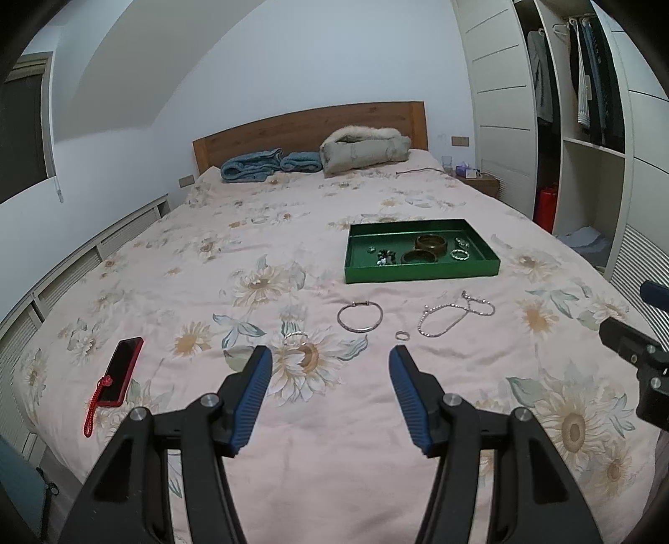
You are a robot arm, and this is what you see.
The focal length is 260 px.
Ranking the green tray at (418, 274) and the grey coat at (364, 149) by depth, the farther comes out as the grey coat.
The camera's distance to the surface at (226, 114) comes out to 161.1 cm.
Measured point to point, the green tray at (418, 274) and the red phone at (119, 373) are 57.1 cm apart.
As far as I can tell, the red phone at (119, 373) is 31.9 cm from the camera.
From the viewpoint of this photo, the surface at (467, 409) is 6.6 cm away.
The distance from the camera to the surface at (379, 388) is 27.6 cm.
